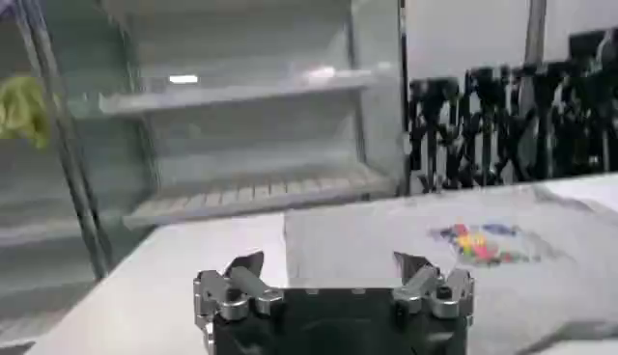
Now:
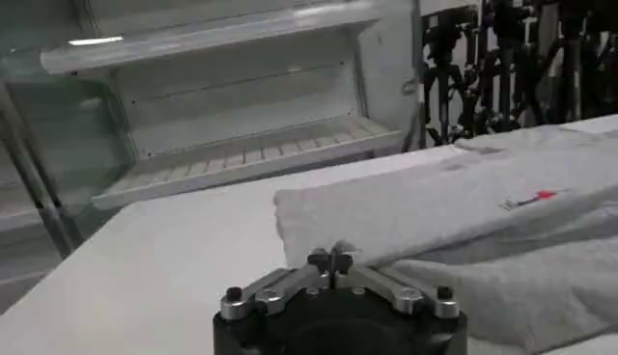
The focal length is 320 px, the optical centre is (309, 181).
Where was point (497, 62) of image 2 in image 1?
[481, 122]
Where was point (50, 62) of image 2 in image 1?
[105, 105]
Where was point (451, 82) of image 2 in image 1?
[439, 137]
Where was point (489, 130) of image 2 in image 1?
[473, 182]
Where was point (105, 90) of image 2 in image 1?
[140, 125]
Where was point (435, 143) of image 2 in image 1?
[424, 190]
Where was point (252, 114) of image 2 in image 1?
[263, 153]
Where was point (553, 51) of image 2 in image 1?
[530, 116]
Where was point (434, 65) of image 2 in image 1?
[424, 121]
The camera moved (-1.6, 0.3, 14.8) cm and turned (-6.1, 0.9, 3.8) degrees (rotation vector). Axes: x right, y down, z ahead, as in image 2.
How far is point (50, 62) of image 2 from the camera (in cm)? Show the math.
In image 1: (105, 105)
Lens distortion: small
With the camera's turn undone = (105, 105) rotated by (6.1, -0.9, -3.8) degrees = (86, 82)
Disparity in x = 86 - 50 = 36 px
Pixels from centre = 86 - 309 = -223 px
Depth = (focal length * move right - pixels from centre * move ahead) / disparity = (320 * (-1.6) - (-223) * 14.8) / 36 = (-512 - (-3300.4)) / 36 = 2788.4 / 36 = 77.5 cm
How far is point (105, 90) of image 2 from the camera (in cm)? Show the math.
In image 1: (140, 125)
Lens distortion: small
With the camera's turn undone = (140, 125) rotated by (6.1, -0.9, -3.8) degrees = (125, 100)
Disparity in x = 125 - 105 = 20 px
Pixels from centre = 125 - 309 = -184 px
Depth = (focal length * move right - pixels from centre * move ahead) / disparity = (320 * (-1.6) - (-184) * 14.8) / 20 = (-512 - (-2723.2)) / 20 = 2211.2 / 20 = 110.6 cm
